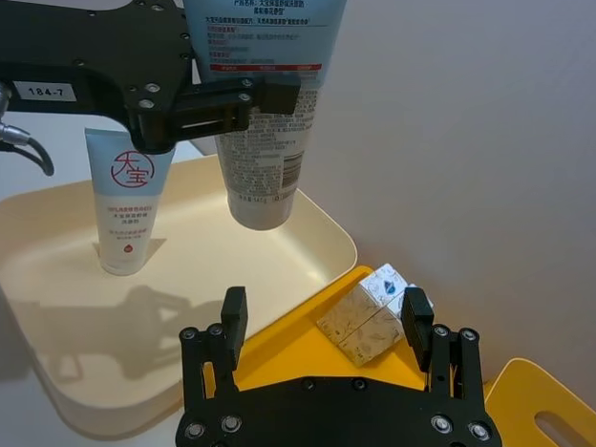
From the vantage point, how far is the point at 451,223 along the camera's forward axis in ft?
1.301

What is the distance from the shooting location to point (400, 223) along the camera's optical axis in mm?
438

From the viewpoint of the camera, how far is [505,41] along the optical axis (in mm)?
317

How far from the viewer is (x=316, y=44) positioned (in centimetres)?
17.1

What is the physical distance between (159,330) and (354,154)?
29.6cm

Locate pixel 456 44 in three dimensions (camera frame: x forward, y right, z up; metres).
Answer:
(0.344, 0.147, 0.166)

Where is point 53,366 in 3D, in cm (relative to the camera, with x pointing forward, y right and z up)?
(33.8, -22.1, -12.9)

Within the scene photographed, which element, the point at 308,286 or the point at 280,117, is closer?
the point at 280,117

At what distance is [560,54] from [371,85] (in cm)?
17.6

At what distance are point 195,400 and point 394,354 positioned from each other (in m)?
0.392

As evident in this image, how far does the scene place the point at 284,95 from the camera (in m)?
0.180

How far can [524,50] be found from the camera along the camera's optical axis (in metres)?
0.310

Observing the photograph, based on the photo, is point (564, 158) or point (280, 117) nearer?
point (280, 117)

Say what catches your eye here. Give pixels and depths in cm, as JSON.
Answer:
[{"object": "pale blue-and-white tube", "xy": [264, 120], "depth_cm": 19.6}]

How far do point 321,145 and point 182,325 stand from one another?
0.894 ft

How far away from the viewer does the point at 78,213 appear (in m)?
0.423

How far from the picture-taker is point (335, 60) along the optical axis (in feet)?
1.423

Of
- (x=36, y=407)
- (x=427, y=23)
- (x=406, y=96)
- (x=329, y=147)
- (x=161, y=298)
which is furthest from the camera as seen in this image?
(x=329, y=147)
